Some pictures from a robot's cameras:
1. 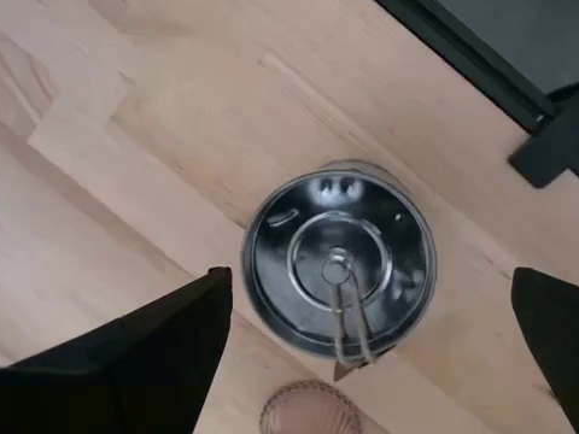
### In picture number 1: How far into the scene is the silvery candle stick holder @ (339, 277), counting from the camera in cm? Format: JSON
{"estimate_cm": 15.6}

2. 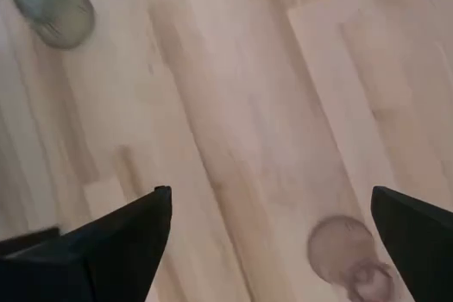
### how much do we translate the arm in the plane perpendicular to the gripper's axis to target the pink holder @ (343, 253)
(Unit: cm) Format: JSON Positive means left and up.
{"left_cm": -8.7, "up_cm": -14.1}

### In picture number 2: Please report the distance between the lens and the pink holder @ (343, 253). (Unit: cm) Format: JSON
{"estimate_cm": 28.9}

